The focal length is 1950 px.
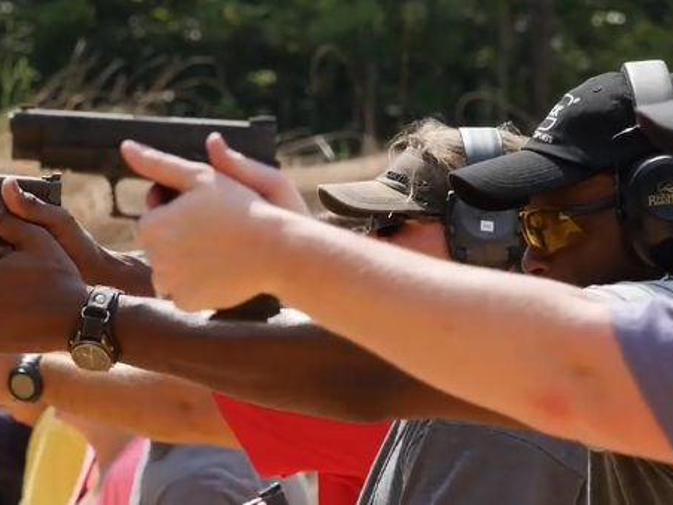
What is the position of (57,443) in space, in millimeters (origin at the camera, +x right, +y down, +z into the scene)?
(-801, 547, 5609)

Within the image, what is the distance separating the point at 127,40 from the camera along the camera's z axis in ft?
73.0

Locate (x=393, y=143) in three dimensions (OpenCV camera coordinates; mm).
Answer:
(124, -236, 4233)

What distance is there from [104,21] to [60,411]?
18171mm

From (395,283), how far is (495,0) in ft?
63.8

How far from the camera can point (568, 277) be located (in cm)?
347

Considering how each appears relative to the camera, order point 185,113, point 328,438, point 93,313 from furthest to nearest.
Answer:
1. point 185,113
2. point 328,438
3. point 93,313

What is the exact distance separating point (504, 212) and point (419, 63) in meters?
17.2

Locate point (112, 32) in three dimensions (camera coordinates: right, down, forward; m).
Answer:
(-2.57, -2.52, 22.37)

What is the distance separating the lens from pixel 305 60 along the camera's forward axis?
71.3ft

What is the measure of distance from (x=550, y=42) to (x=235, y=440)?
699 inches

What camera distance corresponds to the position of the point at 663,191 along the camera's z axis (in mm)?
3272

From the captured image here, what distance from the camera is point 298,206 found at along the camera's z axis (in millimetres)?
2377

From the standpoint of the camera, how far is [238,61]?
2200cm

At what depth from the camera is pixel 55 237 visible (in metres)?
3.24

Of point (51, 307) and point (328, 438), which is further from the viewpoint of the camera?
point (328, 438)

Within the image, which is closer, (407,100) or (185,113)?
(185,113)

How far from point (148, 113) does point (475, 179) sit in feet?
32.1

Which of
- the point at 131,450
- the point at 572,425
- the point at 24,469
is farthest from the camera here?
the point at 24,469

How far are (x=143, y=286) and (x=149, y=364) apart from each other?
0.92 metres

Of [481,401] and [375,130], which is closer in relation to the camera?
[481,401]

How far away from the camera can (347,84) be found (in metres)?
21.5

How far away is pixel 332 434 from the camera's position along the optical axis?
3.77 metres
